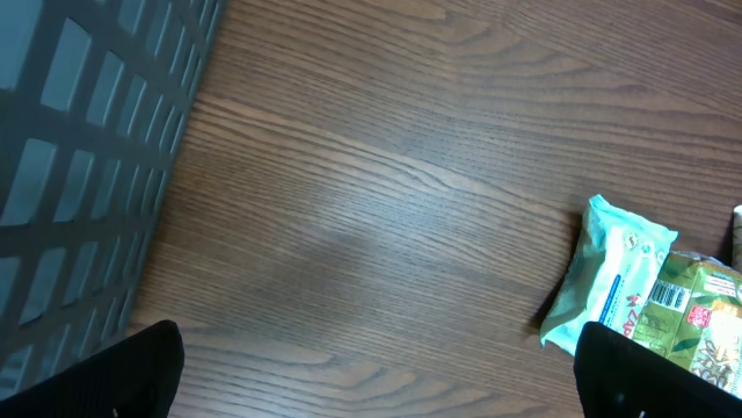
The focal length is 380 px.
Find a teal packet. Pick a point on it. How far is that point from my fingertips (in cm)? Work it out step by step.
Where the fingertips would meet: at (369, 343), depth ~ 9.5 cm
Teal packet: at (624, 243), depth ~ 28.1 cm
Ahead = object depth - fingertip depth = 28.1 - 9.5 = 18.6 cm
Right of the fingertips ~ 19.0 cm
Down from the fingertips ~ -0.9 cm
Total distance = sqrt(ahead**2 + right**2 + down**2) = sqrt(18.6**2 + 19.0**2 + (-0.9)**2) = 26.6 cm
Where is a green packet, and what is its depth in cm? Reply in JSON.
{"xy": [689, 326], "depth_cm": 29.1}
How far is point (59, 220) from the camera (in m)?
0.133
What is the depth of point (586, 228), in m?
0.293
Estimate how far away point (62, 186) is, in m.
0.128
